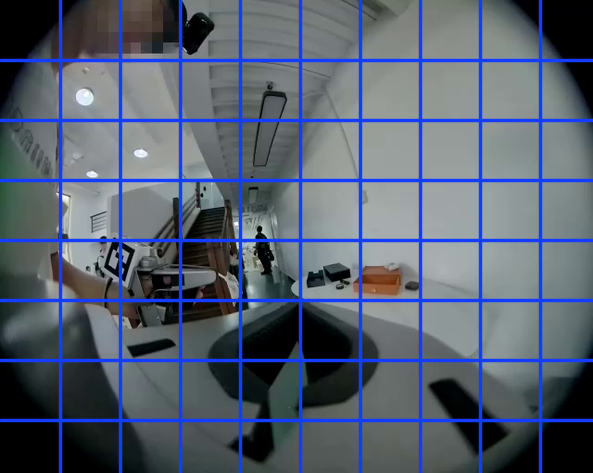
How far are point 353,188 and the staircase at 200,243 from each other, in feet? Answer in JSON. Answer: {"answer_ft": 12.6}
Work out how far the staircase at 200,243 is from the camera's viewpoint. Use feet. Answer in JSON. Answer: {"answer_ft": 10.9}
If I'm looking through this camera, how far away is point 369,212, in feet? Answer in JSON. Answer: {"answer_ft": 3.2}
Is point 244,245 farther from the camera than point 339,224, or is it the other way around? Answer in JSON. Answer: {"answer": "point 244,245"}
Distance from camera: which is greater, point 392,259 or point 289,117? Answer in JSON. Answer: {"answer": "point 289,117"}
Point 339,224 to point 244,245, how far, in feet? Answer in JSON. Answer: {"answer_ft": 12.7}
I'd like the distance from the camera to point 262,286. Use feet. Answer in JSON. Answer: {"answer_ft": 11.0}
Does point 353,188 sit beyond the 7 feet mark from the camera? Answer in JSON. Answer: {"answer": false}
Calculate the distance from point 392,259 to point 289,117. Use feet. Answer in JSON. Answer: {"answer_ft": 6.2}
